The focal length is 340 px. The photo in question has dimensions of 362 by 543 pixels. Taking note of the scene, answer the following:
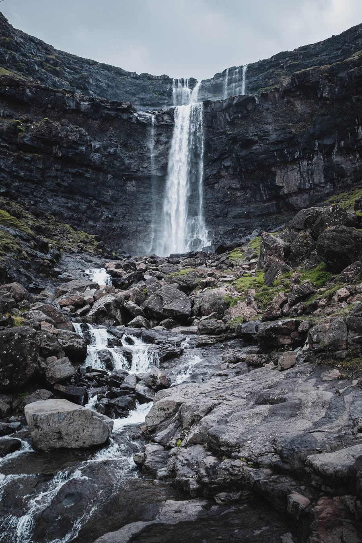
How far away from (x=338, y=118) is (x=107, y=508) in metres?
51.3

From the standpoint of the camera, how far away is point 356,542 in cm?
430

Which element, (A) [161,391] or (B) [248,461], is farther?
(A) [161,391]

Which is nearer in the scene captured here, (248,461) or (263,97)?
(248,461)

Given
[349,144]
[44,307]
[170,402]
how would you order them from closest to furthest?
[170,402] < [44,307] < [349,144]

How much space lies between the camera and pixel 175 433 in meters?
8.38

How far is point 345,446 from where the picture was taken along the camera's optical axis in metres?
5.66

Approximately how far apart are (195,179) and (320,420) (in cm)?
5049

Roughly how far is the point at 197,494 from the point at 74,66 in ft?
262

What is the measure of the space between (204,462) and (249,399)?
237 cm

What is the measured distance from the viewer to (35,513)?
6402 millimetres

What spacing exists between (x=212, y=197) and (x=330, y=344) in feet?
155

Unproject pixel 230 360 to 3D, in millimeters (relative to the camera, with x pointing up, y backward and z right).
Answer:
(-3642, -13984, 2023)

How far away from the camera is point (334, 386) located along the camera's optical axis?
7.58 meters

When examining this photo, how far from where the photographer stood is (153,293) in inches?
923

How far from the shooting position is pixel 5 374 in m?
10.9

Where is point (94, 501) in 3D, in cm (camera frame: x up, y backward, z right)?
(-452, -669, -170)

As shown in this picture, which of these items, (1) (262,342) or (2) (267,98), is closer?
(1) (262,342)

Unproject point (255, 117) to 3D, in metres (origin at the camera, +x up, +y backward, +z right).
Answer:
(22.74, -50.22, 11.00)

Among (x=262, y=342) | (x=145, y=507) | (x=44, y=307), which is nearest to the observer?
(x=145, y=507)

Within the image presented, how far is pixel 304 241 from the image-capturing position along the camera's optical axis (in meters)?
19.2

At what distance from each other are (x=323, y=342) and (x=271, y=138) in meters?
46.0

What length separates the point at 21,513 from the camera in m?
6.42
